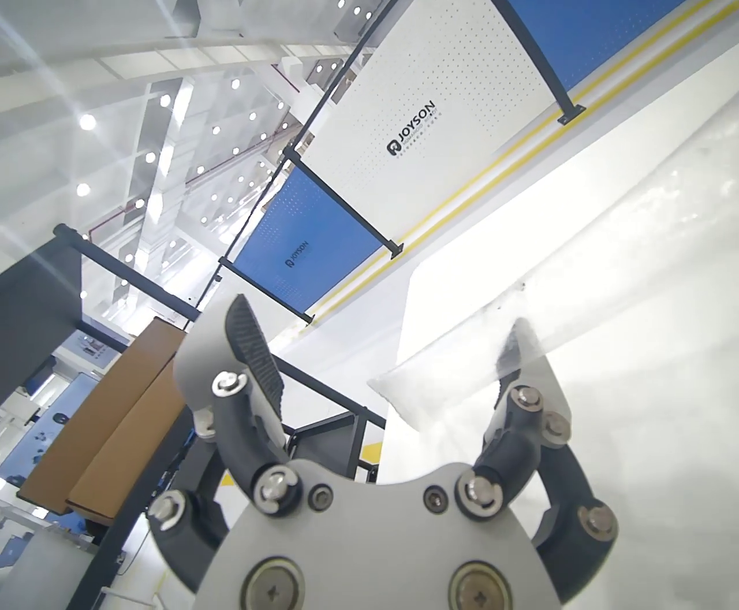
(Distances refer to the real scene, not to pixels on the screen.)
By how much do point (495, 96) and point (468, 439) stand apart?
199.2 centimetres

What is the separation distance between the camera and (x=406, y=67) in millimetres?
1512

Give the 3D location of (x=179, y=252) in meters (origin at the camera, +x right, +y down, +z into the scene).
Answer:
(-3.405, -0.919, 4.638)

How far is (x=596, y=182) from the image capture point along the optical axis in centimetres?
25.4

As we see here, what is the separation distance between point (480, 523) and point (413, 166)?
2.109m

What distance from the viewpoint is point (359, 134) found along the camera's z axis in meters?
1.786

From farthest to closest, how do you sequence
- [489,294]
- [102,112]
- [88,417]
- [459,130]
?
[102,112], [459,130], [88,417], [489,294]

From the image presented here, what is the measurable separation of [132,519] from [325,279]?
2.404 meters

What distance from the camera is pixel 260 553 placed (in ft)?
0.160

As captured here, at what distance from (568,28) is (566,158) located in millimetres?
714

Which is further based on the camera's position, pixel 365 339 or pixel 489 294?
pixel 365 339

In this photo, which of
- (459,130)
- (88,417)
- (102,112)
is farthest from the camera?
(102,112)

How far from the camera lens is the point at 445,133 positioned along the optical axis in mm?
1725

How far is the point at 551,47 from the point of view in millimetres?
1348

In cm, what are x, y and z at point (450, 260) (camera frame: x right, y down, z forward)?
(10.2, -6.1, 37.7)

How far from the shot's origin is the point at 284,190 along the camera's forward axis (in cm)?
209.3

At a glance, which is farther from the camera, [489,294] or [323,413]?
[323,413]

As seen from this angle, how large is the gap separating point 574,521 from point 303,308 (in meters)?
3.026

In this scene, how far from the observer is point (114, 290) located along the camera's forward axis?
13.136ft

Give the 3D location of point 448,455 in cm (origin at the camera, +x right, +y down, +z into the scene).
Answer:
(5.5, 11.4, 20.7)

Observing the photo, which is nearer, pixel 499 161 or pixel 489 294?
pixel 489 294

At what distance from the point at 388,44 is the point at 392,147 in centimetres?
54.0

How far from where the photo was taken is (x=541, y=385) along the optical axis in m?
0.089
